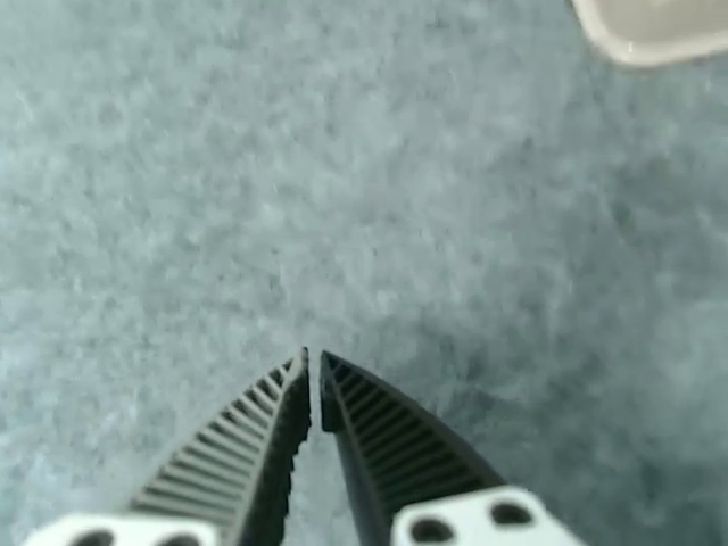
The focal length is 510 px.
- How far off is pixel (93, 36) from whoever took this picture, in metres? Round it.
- ~0.21 metres
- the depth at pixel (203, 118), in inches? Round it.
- ~7 inches
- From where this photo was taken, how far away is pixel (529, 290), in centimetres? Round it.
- ~15 centimetres
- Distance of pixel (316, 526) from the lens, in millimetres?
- ~139 millimetres
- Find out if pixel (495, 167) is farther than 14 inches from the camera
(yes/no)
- no
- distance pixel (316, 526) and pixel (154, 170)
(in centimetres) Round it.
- ~13 centimetres
